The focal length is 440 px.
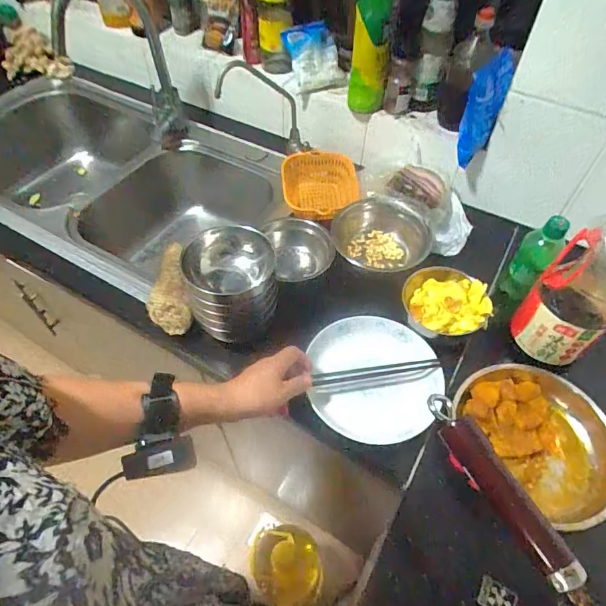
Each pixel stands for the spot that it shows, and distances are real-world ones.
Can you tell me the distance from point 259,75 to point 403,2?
0.870ft

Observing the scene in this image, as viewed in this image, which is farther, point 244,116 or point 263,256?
point 244,116

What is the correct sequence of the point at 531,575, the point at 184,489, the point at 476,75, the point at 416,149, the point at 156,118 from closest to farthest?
the point at 531,575, the point at 476,75, the point at 416,149, the point at 156,118, the point at 184,489

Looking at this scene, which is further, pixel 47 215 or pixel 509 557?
pixel 47 215

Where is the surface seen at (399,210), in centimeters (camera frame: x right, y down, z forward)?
(17.2, -16.6, 78.8)

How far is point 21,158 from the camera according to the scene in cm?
118.2

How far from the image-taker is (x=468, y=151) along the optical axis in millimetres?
823

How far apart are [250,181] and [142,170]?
34.8cm

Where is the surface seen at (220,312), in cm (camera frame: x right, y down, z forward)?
(-11.2, 1.3, 59.8)

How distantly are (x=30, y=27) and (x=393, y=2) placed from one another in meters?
1.05

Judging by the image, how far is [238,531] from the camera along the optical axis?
1262 mm

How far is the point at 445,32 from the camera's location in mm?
685

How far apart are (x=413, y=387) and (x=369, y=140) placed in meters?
0.54

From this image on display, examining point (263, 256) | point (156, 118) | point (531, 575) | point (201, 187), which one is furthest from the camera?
point (201, 187)

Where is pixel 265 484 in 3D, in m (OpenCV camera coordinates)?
(-0.109, 0.525, 1.273)

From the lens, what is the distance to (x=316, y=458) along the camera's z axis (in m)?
1.24

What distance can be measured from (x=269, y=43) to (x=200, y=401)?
2.519 feet

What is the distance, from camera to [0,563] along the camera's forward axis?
18.5cm

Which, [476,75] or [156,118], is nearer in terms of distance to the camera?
[476,75]

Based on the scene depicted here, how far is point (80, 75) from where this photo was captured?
1116 millimetres

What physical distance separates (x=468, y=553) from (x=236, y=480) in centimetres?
87.8

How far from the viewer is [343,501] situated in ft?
4.06

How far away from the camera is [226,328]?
63.1 cm
